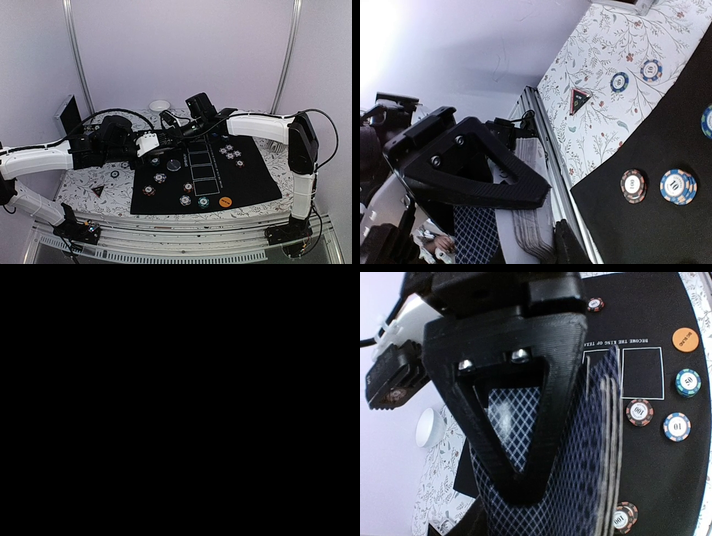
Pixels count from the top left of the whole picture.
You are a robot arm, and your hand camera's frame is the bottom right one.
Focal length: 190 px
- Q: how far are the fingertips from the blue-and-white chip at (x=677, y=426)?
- 225 millimetres.
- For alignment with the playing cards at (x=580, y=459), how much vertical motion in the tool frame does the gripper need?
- Up 42 millimetres.
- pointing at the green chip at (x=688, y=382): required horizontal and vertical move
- Right 220 millimetres and up 24 millimetres.
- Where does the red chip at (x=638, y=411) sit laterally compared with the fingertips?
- Right 151 millimetres.
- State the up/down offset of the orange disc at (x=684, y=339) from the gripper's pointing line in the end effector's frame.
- Up 81 millimetres.
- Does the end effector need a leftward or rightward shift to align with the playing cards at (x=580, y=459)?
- Right.
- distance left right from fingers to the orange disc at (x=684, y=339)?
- Right 253 millimetres.
